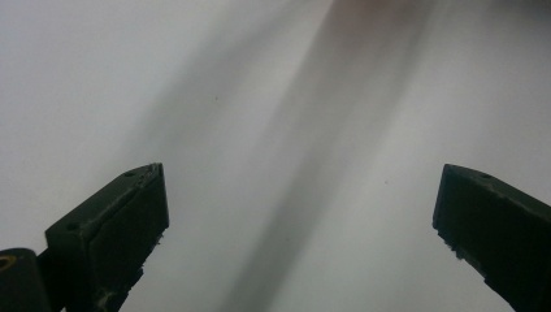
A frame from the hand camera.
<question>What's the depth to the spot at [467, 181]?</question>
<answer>Around 7.9 cm.</answer>
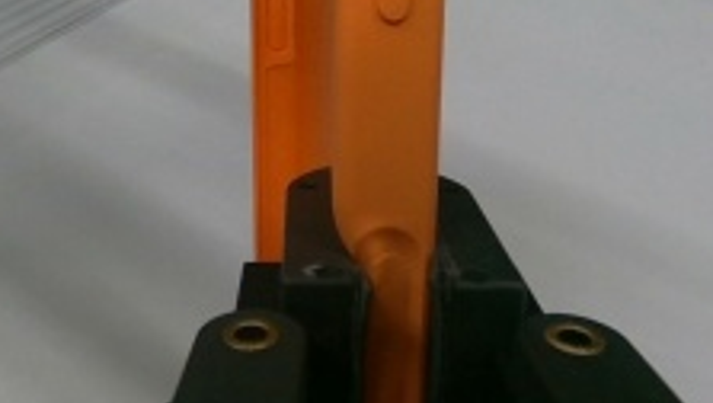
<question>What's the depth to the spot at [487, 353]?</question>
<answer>Around 7.5 cm.</answer>
